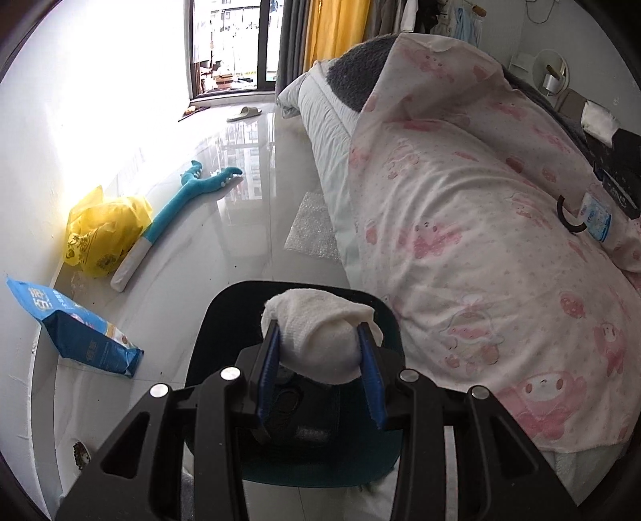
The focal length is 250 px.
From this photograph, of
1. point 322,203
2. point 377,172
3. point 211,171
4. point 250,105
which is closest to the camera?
point 377,172

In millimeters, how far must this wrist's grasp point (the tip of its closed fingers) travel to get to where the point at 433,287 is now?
121

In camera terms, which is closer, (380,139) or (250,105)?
(380,139)

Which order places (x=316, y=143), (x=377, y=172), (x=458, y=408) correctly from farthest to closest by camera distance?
(x=316, y=143) → (x=377, y=172) → (x=458, y=408)

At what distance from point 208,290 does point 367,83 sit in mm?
570

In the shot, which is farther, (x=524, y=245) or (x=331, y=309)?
(x=524, y=245)

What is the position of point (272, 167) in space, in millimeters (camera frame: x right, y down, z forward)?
(-194, -415, 970)

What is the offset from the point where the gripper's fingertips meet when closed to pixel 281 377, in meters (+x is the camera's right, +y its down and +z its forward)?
(-0.073, 0.186, 0.318)

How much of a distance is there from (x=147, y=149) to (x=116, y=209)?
75.2cm

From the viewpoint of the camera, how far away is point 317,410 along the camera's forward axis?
43.0 centimetres

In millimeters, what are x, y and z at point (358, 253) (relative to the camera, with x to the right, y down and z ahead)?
(58, -19, 358)

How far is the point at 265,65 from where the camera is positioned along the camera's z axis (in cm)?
152.0

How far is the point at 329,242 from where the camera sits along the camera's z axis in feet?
2.377

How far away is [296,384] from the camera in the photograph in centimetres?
45.9

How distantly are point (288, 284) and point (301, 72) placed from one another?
1.774 m

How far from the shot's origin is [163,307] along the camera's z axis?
0.541 m

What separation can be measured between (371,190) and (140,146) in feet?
4.240

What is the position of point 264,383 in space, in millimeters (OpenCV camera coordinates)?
(-19, 41, 78)

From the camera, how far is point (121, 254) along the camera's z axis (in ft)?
1.876

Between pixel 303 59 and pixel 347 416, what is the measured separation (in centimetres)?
194.0

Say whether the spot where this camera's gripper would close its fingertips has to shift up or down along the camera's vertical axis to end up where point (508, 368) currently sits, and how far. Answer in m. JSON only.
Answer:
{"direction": "down", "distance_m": 0.034}

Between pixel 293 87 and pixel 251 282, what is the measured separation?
3.656ft

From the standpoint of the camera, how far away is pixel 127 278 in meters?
0.552

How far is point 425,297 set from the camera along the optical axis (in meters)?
0.206

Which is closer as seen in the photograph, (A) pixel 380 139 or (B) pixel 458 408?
(B) pixel 458 408

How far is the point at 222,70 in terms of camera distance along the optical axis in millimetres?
2040

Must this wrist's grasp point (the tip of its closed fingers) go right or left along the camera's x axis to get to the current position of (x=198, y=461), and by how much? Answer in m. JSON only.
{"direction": "left", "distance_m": 0.029}
